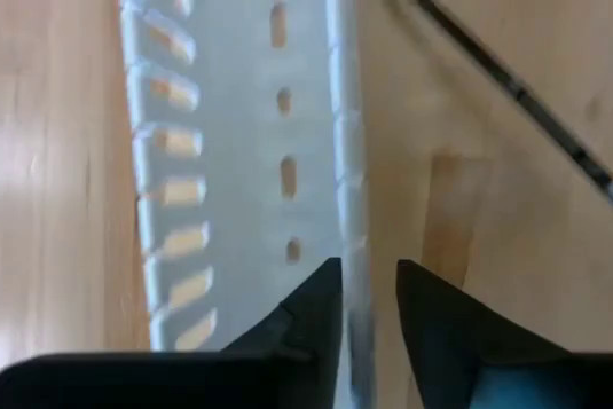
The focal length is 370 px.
I need to point straight at the strip. How much left/right, how much up/down?
A: right 5 cm, down 5 cm
B: right 5 cm, up 5 cm
C: left 5 cm, down 5 cm
D: left 5 cm, up 5 cm
B: right 5 cm, up 5 cm
How far must you still advance to be level with the strip (centimetres)?
4 cm.
